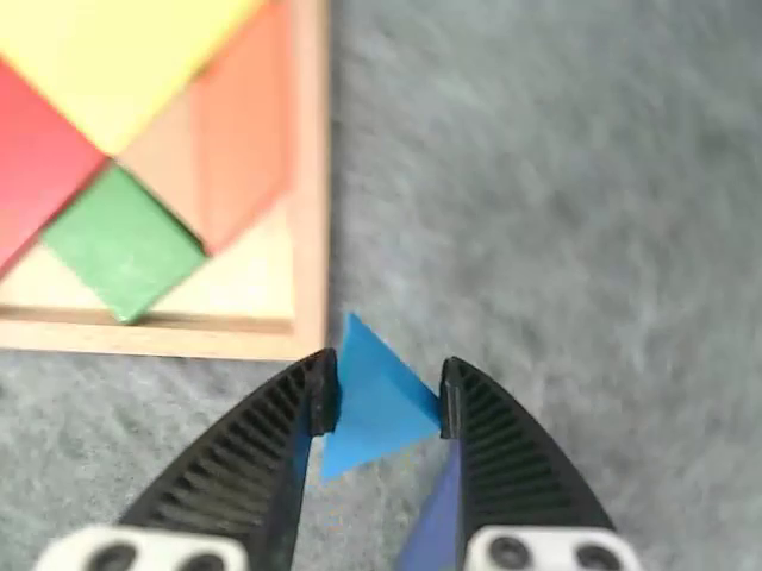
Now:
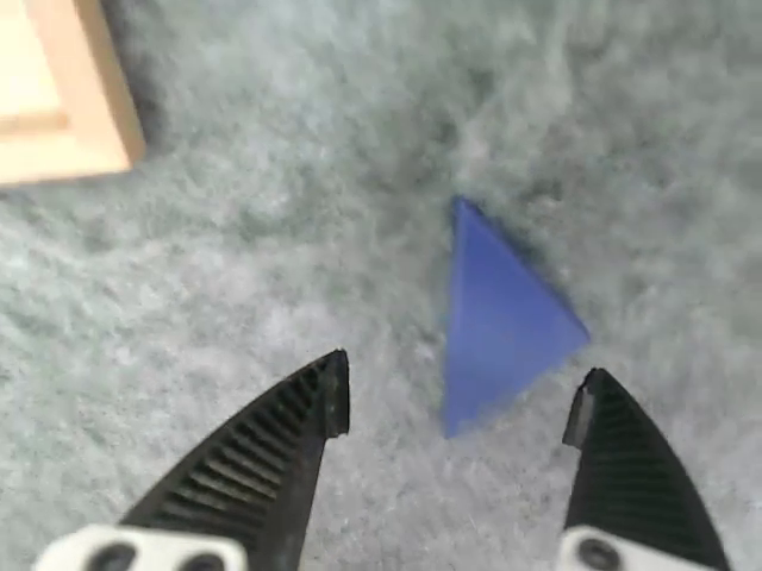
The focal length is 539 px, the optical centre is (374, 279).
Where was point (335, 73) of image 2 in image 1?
[420, 330]
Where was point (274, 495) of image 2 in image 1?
on the gripper
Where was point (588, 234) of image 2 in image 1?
hidden
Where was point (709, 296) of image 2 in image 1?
hidden
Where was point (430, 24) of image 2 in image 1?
[482, 325]
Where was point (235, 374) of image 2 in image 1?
hidden
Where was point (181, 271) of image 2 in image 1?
hidden
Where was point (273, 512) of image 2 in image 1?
on the gripper
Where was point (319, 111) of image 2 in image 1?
[403, 346]
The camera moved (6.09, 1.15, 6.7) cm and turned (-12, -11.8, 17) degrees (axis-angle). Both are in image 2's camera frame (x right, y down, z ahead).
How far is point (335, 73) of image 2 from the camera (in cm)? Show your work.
Match in image 1: (420, 330)
Lens distortion: small
With the camera's turn undone = (420, 330) rotated by (12, 11.8, -17) degrees = (531, 184)
Parallax in x = 531 - 335 = 196 px
Pixels from centre = 531 - 374 = 157 px
Depth = (focal length · move right - pixels from centre · move ahead) / parallax = (539 · 6.09 - 157 · 6.7) / 196 = (3282.51 - 1051.9) / 196 = 2230.61 / 196 = 11.4 cm
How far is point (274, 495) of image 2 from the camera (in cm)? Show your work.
Match in image 1: it moves with the camera, so can't triangulate
Depth by eye ≈ 8.8 cm
